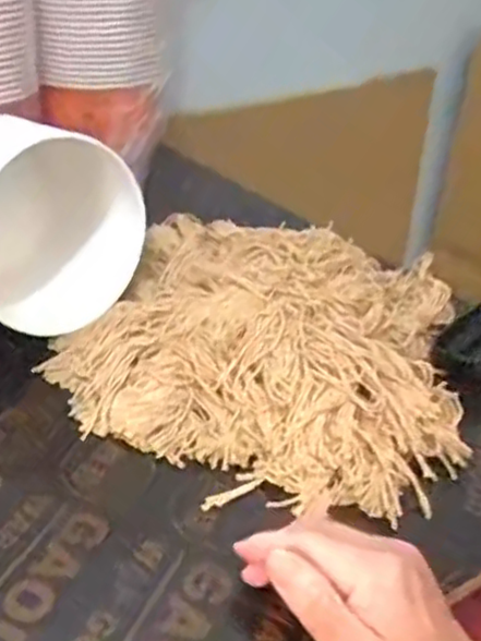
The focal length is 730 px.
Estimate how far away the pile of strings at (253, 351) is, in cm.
59.3
